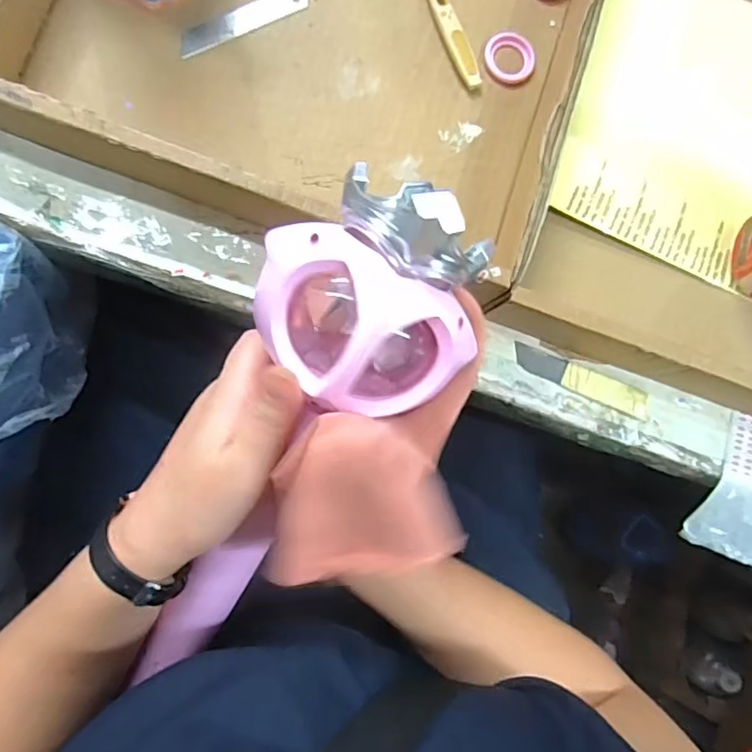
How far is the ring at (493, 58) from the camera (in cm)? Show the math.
Endpoints: (509, 31), (509, 86)
Actual size: about 4.0 cm
Apparent size = 86 - 31 = 55 px
Focal length: about 590 px
Depth = focal length * actual size / apparent size = 590 * 4.0 / 55 = 42.9 cm
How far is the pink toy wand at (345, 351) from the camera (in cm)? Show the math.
Endpoints: (352, 164), (204, 645)
Actual size: about 24.1 cm
Apparent size = sqrt((352 - 204)^2 + (645 - 164)^2) = 503 px
Depth = focal length * actual size / apparent size = 590 * 24.1 / 503 = 28.3 cm
